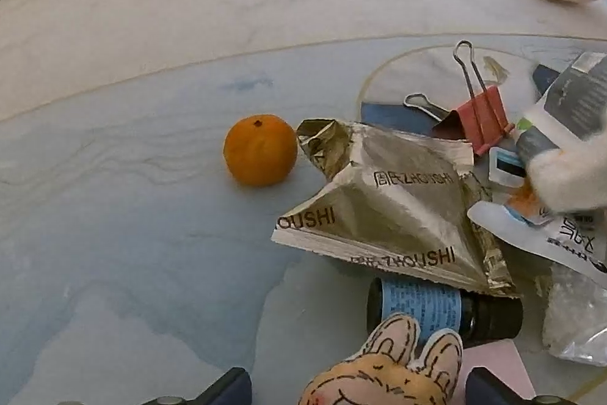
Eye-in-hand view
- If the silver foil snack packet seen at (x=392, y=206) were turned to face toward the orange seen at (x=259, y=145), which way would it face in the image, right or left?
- Left
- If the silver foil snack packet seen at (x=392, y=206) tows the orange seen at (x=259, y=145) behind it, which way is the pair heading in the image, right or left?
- Right
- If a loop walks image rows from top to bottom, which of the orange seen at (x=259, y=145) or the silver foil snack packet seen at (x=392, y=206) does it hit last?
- The silver foil snack packet
